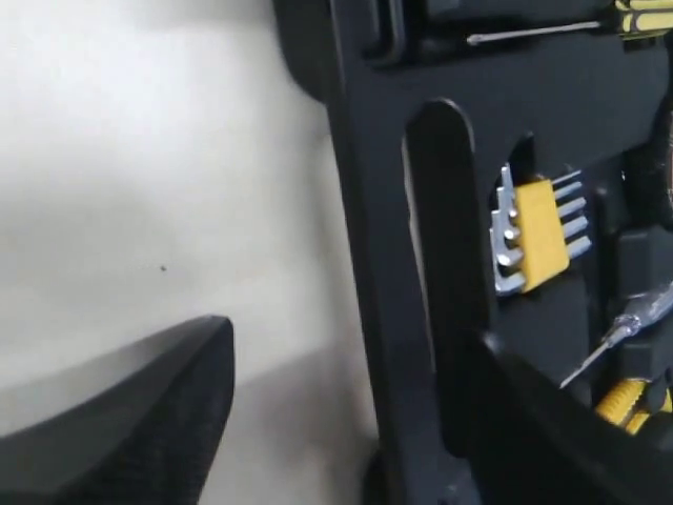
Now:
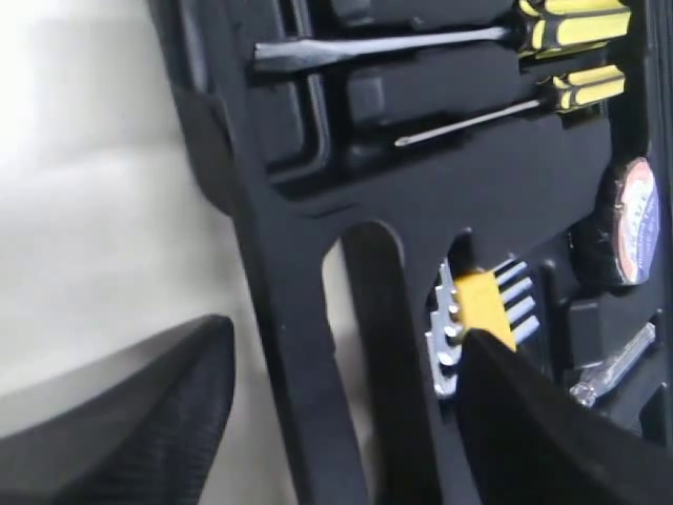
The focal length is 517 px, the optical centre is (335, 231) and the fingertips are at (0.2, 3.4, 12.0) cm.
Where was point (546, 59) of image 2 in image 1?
out of view
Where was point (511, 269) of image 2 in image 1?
[567, 186]
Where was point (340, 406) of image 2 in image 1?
[409, 262]
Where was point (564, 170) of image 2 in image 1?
[622, 93]
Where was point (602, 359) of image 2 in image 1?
[648, 290]
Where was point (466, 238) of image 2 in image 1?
[529, 142]
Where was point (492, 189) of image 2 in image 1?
[556, 98]
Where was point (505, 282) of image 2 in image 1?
[561, 197]
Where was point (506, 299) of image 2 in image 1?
[562, 213]
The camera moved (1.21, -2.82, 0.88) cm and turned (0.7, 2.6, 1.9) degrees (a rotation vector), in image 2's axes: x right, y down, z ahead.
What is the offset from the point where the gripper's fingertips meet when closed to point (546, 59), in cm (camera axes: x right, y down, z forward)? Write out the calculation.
In image 1: out of view, so can't triangulate
Depth by eye ≈ 18.5 cm
Right of the camera ≈ 7.4 cm
Down from the camera ≈ -6.1 cm
Offset = (right, down, depth) − fingertips = (7.4, -6.1, 18.5) − (0.2, 3.4, 12.0) = (7.2, -9.5, 6.5) cm
Between the fingers? no
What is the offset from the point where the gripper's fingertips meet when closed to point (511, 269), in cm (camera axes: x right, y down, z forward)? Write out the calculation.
In image 1: (567, 186)
Lens distortion: small
With the camera's turn undone = (567, 186) rotated by (-0.7, -2.6, -1.9) degrees = (538, 186)
Parallax in y = 186 − 269 = -83 px
Pixels from centre = 186 − 231 = -45 px
Depth = (focal length × move down − pixels from centre × move ahead) / parallax = (517 × (-2.82) − (-45) × 0.88) / (-83) = (-1457.94 − (-39.6)) / (-83) = -1418.34 / (-83) = 17.1 cm
Right of the camera = (x − centre x) × depth / focal length = (511 − 335) × 17.1 / 517 = 5.8 cm
Down from the camera = (y − centre y) × depth / focal length = (269 − 231) × 17.1 / 517 = 1.3 cm
Offset = (right, down, depth) − fingertips = (5.8, 1.3, 17.1) − (0.2, 3.4, 12.0) = (5.6, -2.1, 5.1) cm
Between the fingers? no
